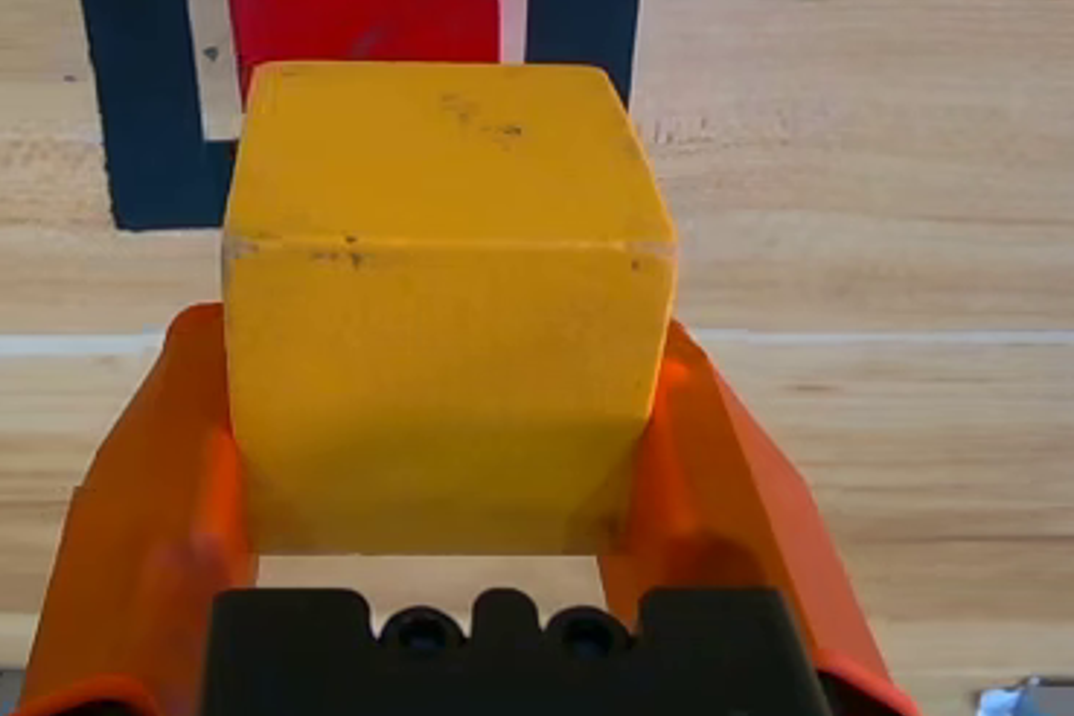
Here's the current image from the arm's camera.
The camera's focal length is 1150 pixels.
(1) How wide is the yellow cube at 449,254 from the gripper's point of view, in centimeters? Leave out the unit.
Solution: 4.3
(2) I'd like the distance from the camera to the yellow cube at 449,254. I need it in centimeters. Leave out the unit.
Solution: 10.7
